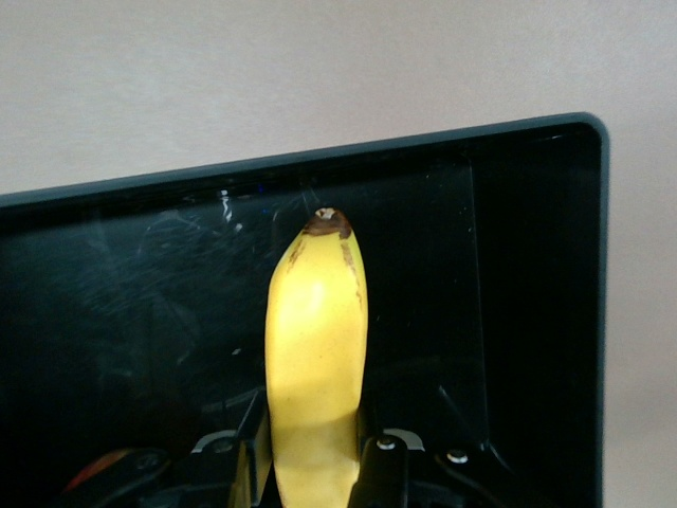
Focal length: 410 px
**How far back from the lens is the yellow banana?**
14.0 centimeters

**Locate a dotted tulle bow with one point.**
Not in frame

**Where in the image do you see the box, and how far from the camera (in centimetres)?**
x=317, y=157, 13.3 centimeters

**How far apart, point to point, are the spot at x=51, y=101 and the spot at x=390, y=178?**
18.9 centimeters

